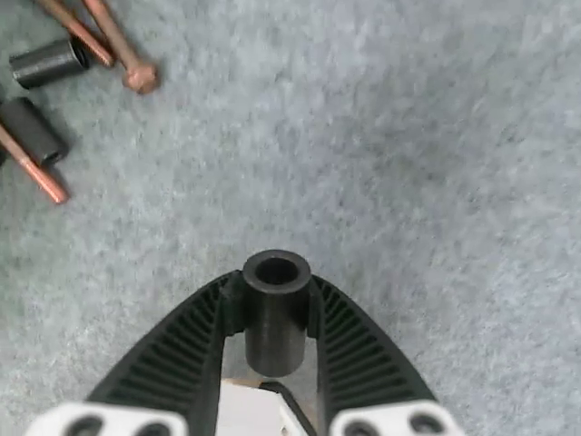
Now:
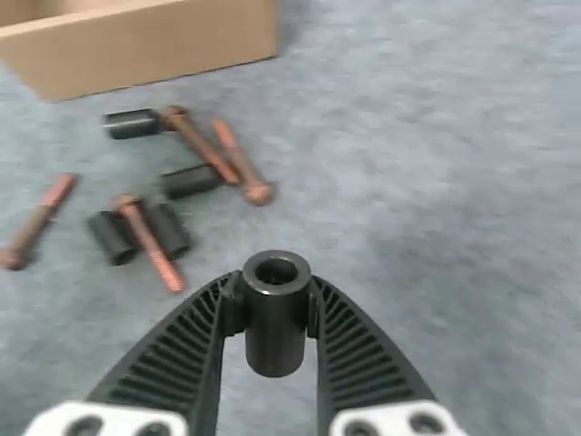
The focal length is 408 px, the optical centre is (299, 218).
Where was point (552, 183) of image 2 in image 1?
[476, 52]
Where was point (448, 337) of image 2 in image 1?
[356, 227]
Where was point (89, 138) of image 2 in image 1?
out of view
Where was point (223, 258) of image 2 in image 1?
[110, 159]
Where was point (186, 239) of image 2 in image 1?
[58, 140]
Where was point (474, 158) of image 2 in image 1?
[396, 23]
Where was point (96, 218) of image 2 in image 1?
out of view
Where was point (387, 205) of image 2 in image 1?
[296, 87]
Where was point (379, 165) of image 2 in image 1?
[287, 34]
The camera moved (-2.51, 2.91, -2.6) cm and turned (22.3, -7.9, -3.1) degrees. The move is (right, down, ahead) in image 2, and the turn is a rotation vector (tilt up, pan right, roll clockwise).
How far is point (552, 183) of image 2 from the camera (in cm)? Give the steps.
In image 1: (476, 52)
Lens distortion: small
With the camera's turn undone = (476, 52) rotated by (-22.3, 7.9, 3.1) degrees = (536, 225)
Disparity in y = 225 - 183 = 42 px
Pixels from centre = 225 - 218 = 7 px
Depth = (focal length × move down - pixels from centre × move ahead) / disparity = (408 × 2.91 - 7 × (-2.6)) / 42 = (1187.28 - (-18.2)) / 42 = 1205.48 / 42 = 28.7 cm
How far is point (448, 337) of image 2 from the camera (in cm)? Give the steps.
In image 1: (356, 227)
Lens distortion: small
With the camera's turn undone = (356, 227) rotated by (-22.3, 7.9, 3.1) degrees = (419, 405)
Disparity in y = 405 - 337 = 68 px
Pixels from centre = 405 - 218 = 187 px
Depth = (focal length × move down - pixels from centre × move ahead) / disparity = (408 × 2.91 - 187 × (-2.6)) / 68 = (1187.28 - (-486.2)) / 68 = 1673.48 / 68 = 24.6 cm
